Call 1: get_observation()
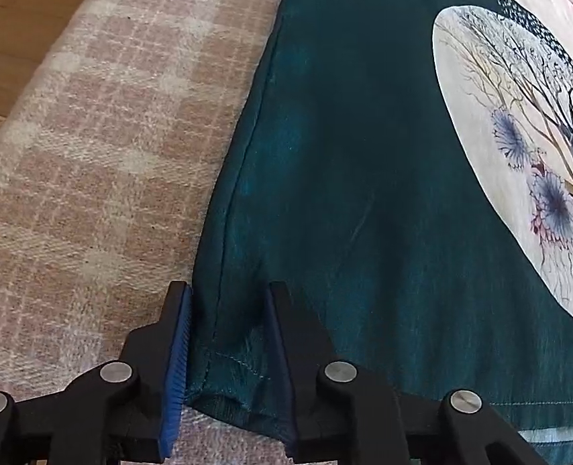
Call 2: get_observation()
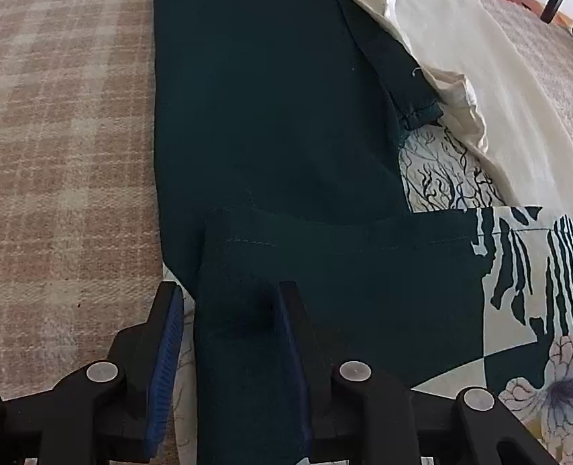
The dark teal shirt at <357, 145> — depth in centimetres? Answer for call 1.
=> approx. 16.6 cm
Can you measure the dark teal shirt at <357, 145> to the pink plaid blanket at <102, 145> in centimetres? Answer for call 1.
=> approx. 10.0 cm
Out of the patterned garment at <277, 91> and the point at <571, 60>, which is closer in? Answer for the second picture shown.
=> the patterned garment at <277, 91>
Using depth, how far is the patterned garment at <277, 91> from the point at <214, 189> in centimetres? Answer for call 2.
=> approx. 6.6 cm
